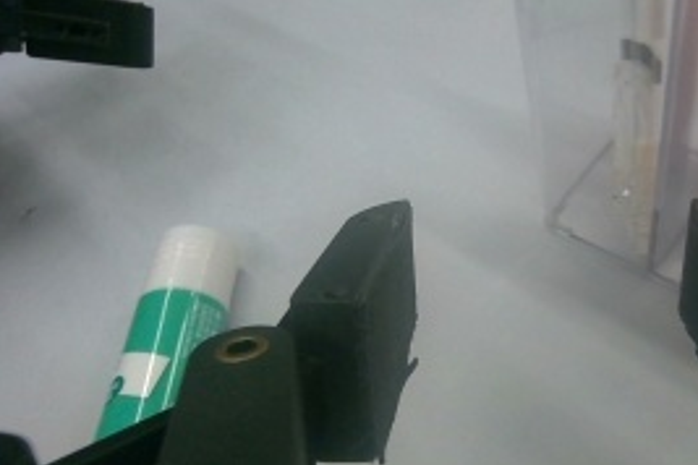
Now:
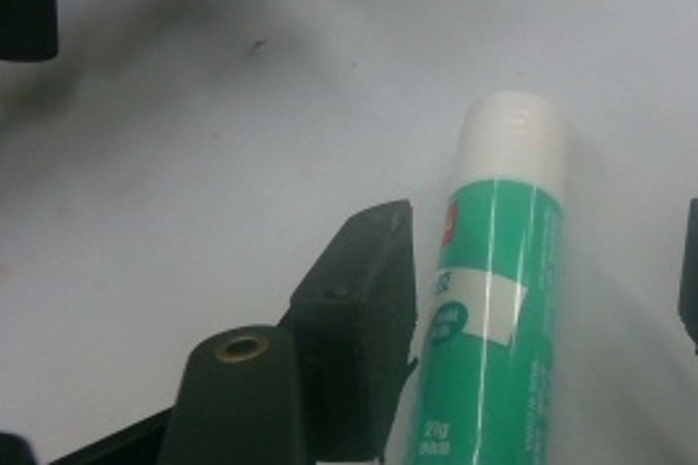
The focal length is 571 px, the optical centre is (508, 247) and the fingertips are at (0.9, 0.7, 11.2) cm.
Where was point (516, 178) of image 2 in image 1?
[183, 287]
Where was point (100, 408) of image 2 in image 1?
out of view
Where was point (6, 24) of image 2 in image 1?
out of view
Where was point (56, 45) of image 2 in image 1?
out of view
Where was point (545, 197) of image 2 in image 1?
[206, 298]
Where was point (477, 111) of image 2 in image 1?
[161, 240]
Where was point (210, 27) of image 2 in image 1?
out of view
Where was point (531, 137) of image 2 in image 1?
[202, 258]
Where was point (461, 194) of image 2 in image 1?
[142, 301]
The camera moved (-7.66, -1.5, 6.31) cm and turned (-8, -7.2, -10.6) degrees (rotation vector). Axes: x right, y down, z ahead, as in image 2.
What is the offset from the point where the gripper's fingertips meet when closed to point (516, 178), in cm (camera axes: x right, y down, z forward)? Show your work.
Match in image 1: (183, 287)
Lens distortion: small
Corrected for the turn = (183, 287) rotated by (8, 7.2, 10.6) degrees = (275, 157)
Shift in x = 275 − 516 = -241 px
Pixels from centre = 275 − 508 = -233 px
Depth = (focal length × move right − pixels from centre × move ahead) ÷ shift = (571 × (-7.66) − (-233) × 6.31) ÷ (-241) = (-4373.86 − (-1470.23)) ÷ (-241) = -2903.63 ÷ (-241) = 12.0 cm
Right of the camera = (x − centre x) × depth ÷ focal length = (516 − 508) × 12.0 ÷ 571 = 0.2 cm
Down from the camera = (y − centre y) × depth ÷ focal length = (178 − 247) × 12.0 ÷ 571 = -1.5 cm
Offset = (right, down, depth) − fingertips = (0.2, -1.5, 12.0) − (0.9, 0.7, 11.2) = (-0.7, -2.2, 0.8) cm
If I closed now, would that point be between the fingertips? maybe
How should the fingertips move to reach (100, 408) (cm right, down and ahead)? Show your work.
Match in image 1: out of view, so can't triangulate
Depth by eye ≈ 12.6 cm
Right of the camera = (x − centre x) × depth ÷ focal length = (100 − 508) × 12.6 ÷ 571 = -9.0 cm
Down from the camera = (y − centre y) × depth ÷ focal length = (408 − 247) × 12.6 ÷ 571 = 3.6 cm
Offset = (right, down, depth) − fingertips = (-9.0, 3.6, 12.6) − (0.9, 0.7, 11.2) = (-9.9, 2.9, 1.4) cm
If I closed now, would that point be between the fingertips? no
